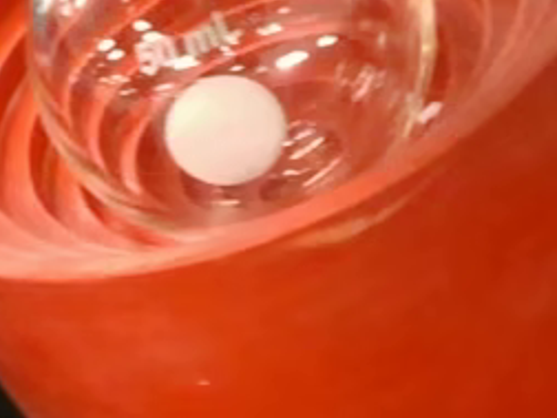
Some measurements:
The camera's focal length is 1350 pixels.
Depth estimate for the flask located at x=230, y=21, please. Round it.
Approximately 6 inches.
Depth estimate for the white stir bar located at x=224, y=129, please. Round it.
Approximately 6 inches.
